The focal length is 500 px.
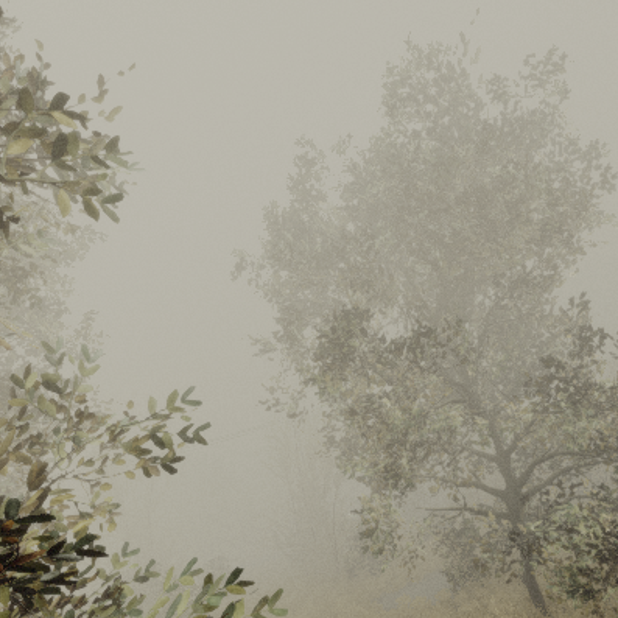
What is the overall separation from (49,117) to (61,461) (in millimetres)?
2952

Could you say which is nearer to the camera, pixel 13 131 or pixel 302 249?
pixel 13 131

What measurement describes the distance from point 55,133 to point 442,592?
732 inches

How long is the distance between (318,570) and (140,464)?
2741cm

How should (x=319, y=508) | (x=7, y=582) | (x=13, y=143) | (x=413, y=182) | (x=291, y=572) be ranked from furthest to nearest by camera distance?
(x=291, y=572) → (x=319, y=508) → (x=413, y=182) → (x=13, y=143) → (x=7, y=582)

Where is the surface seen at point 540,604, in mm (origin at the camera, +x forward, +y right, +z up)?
(12331, 6468, -8221)

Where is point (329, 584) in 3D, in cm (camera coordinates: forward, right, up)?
(2572, 120, -1502)

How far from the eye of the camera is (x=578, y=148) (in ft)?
44.1

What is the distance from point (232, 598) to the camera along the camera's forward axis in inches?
1198

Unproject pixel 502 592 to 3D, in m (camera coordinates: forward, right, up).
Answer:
(14.57, 6.28, -9.18)

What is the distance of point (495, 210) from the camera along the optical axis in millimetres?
11953

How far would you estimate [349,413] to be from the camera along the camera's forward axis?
10200mm

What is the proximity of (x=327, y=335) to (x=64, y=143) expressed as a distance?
6.99m

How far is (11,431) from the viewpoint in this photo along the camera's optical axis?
192 inches

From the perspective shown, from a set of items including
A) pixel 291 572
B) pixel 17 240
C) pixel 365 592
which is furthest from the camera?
pixel 291 572

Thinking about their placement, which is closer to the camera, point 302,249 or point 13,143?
point 13,143

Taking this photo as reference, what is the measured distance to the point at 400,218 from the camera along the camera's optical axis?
13429 millimetres

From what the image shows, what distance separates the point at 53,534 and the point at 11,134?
2.45 metres

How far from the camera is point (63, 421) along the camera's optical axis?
16.1ft

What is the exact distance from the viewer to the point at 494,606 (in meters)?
13.9

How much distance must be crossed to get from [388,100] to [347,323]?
5.86 m
